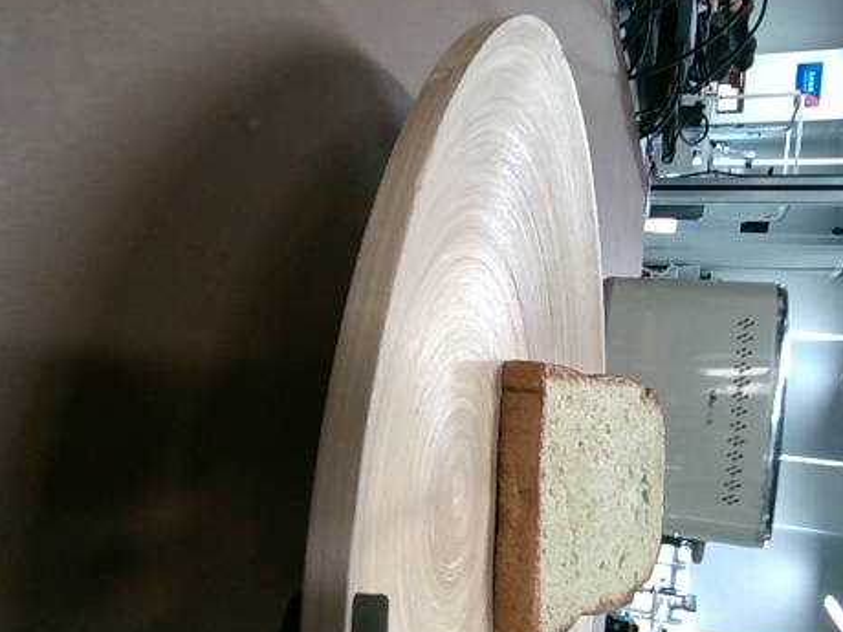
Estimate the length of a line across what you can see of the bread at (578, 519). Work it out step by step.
Actual span ~ 10.5 cm
Endpoints: (575, 624), (584, 375)
Span in pixels = sqrt((584 - 575)**2 + (624 - 375)**2) = 249 px
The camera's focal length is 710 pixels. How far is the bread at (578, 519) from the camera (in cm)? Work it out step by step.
Distance from the camera = focal length * actual span / span in pixels = 710 * 10.5 / 249 = 29.9 cm
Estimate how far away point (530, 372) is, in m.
0.280
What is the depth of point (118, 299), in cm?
13.3
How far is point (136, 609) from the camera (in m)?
0.144
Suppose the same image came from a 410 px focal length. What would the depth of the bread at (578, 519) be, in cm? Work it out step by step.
Distance from the camera = focal length * actual span / span in pixels = 410 * 10.5 / 249 = 17.3 cm
